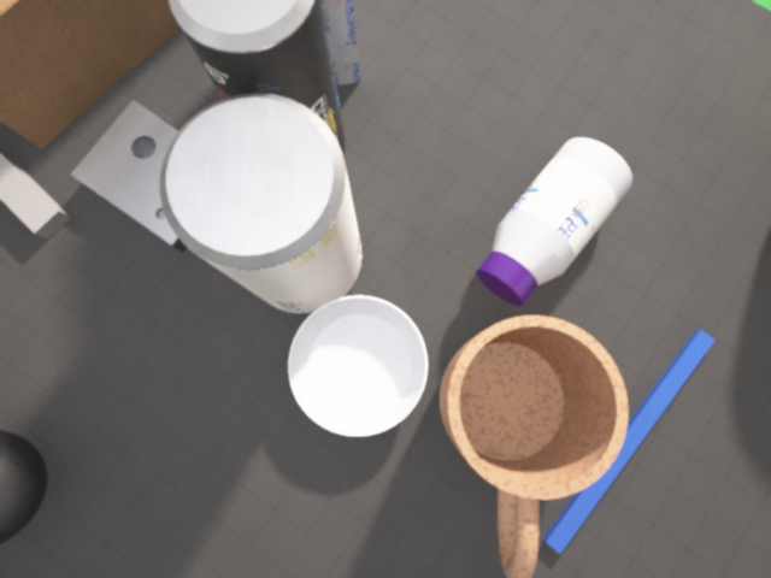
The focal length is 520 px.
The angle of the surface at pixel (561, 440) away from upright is 4 degrees.
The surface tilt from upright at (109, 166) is 90 degrees.
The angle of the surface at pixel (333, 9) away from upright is 0 degrees.
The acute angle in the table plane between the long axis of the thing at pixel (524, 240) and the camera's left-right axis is 50 degrees.
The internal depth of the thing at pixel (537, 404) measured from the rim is 62 mm.
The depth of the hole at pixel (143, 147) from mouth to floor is 14 mm.
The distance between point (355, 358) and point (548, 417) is 109 mm.
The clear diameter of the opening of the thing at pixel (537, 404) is 67 mm.
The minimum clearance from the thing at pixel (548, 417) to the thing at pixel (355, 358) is 8 mm.
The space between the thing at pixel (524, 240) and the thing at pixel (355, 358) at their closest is 44 mm.
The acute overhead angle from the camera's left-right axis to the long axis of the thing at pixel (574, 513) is 50 degrees.
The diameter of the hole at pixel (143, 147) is 14 mm.
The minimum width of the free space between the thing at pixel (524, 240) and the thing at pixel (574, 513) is 80 mm.
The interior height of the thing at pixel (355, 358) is 17 mm.
